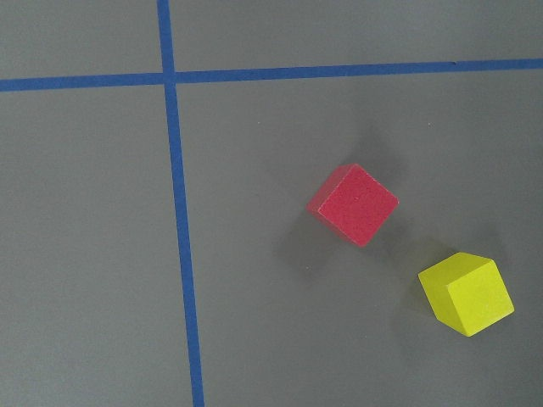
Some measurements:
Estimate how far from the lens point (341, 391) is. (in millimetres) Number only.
377
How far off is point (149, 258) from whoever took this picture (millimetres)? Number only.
347
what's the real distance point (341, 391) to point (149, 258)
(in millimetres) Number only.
221
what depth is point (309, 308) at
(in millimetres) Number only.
369
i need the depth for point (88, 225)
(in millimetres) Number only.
339
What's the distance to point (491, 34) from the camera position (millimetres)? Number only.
379
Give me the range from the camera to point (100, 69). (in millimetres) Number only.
335
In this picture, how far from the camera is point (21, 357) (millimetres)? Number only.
337
